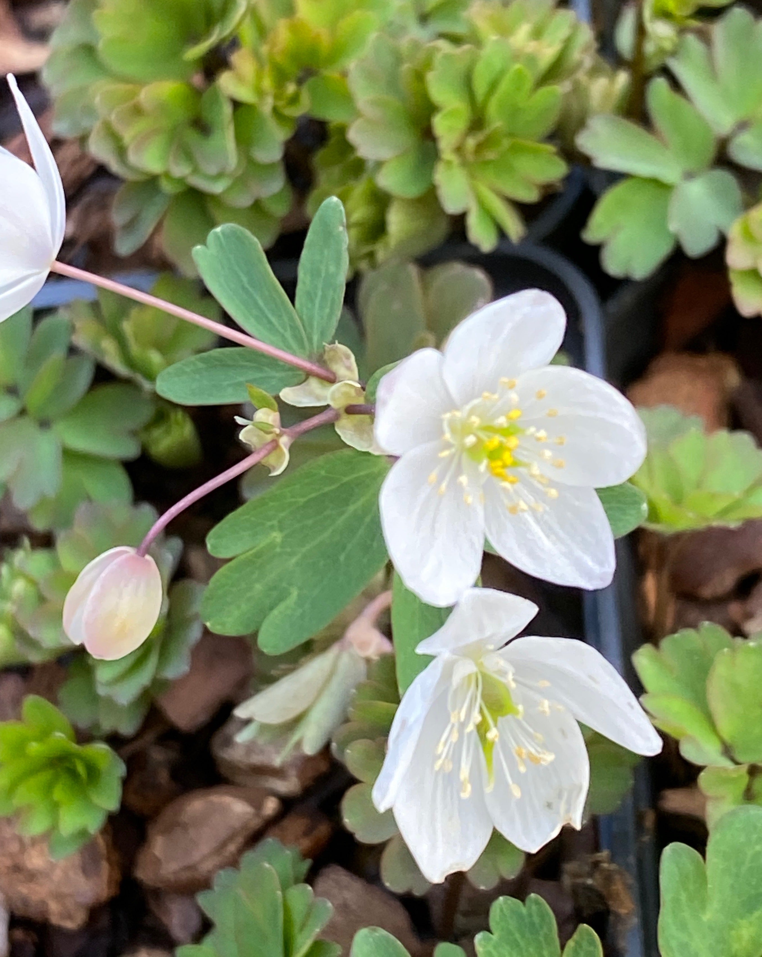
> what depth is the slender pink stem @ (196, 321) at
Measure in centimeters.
I'd say 7.8 centimeters.
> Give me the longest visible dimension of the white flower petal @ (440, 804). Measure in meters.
around 0.011 meters
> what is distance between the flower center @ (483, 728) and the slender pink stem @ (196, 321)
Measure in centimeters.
They're about 3.0 centimeters apart.
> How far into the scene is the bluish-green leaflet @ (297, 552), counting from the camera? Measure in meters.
0.082 meters from the camera.
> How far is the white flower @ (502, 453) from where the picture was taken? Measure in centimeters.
It's 7.9 centimeters away.
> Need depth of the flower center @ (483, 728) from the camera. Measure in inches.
Approximately 3.1 inches.
